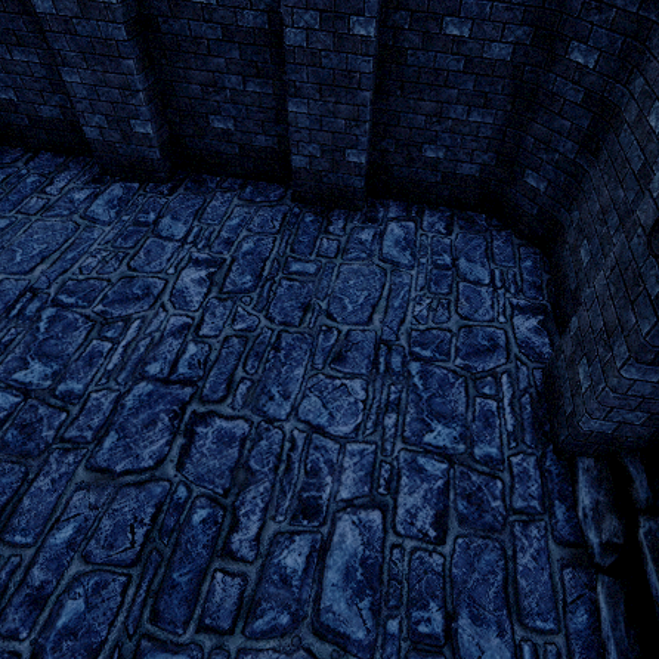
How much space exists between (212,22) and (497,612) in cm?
635

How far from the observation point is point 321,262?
19.0ft

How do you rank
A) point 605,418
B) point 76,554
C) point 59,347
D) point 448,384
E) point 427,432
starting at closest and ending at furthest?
point 605,418, point 76,554, point 427,432, point 448,384, point 59,347

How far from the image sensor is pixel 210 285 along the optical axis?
5518mm

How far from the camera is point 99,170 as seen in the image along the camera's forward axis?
6802 mm

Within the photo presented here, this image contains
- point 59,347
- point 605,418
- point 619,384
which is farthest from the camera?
point 59,347

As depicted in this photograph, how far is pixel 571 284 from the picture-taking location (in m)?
4.97

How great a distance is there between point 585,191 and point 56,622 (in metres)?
5.91

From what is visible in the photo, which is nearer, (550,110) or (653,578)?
(653,578)

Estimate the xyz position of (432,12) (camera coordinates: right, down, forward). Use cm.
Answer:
(110, -339, 468)

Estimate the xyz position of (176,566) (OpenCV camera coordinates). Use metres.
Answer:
(-1.08, 1.70, 3.74)

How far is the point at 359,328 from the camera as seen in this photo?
202 inches

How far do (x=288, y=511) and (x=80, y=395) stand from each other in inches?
87.8

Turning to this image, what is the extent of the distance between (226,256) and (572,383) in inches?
160

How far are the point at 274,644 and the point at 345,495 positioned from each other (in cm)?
108

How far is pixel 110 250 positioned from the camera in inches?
231

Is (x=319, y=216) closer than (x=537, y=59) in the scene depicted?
No

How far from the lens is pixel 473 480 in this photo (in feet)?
13.4

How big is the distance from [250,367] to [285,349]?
0.39m

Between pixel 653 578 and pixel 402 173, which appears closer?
pixel 653 578

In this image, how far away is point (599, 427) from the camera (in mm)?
3672

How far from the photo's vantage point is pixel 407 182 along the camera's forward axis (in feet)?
20.8

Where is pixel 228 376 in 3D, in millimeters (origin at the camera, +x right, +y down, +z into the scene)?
(-950, 426, 4763)
